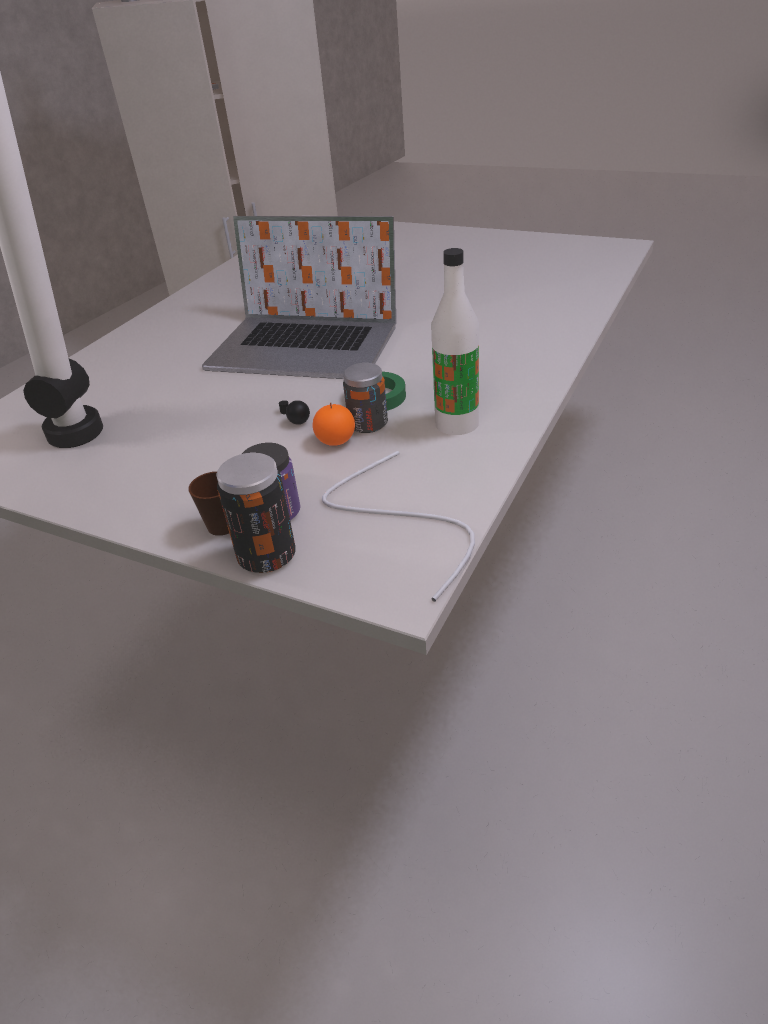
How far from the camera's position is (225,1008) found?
1.243 m

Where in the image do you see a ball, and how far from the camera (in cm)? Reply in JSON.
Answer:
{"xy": [297, 412], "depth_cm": 130.3}

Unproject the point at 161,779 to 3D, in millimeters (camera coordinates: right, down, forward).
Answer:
(-480, 577, 1595)

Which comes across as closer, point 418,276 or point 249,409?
point 249,409

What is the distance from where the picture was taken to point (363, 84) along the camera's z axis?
195.68 inches

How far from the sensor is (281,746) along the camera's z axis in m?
1.635

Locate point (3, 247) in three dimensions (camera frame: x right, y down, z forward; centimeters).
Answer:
(-57.8, -40.2, 112.3)

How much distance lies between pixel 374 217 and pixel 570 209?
3264 mm

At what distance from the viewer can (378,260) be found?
1551mm

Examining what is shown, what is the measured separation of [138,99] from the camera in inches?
87.75

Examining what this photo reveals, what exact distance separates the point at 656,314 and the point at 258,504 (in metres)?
2.716

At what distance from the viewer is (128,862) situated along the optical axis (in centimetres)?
145.6

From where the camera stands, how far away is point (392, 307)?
159.1 cm

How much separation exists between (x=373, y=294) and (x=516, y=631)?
0.879m

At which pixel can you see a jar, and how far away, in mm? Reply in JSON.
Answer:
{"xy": [256, 512], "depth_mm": 958}

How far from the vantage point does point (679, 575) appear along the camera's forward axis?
6.387 feet

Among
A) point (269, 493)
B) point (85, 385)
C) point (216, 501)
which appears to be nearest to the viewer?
point (269, 493)

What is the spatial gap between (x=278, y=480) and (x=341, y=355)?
0.608m
